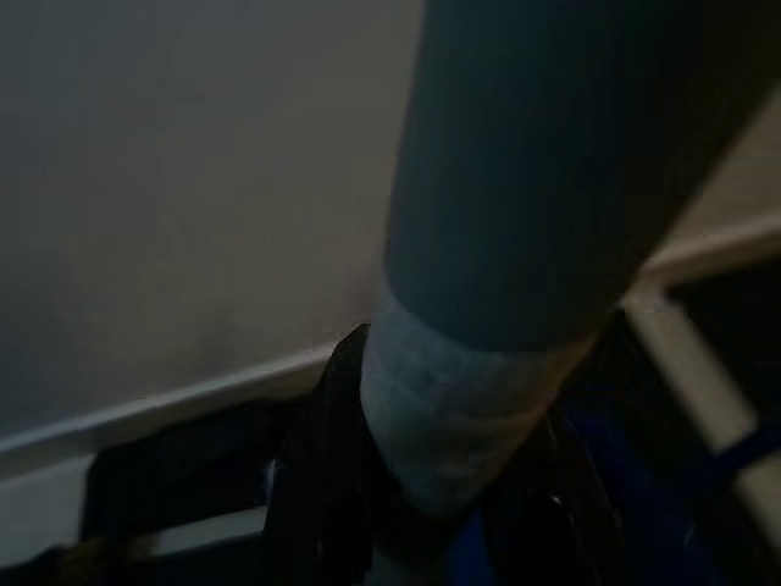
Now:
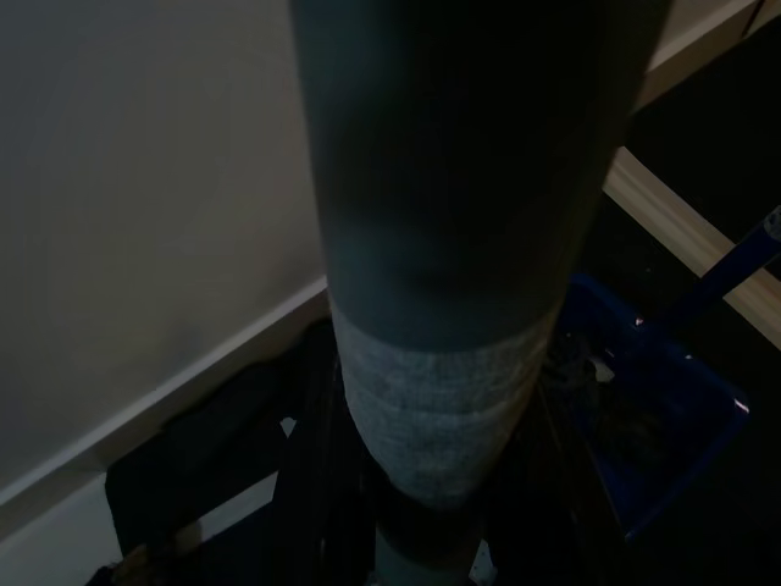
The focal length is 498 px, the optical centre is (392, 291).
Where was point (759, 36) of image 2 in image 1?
[762, 262]
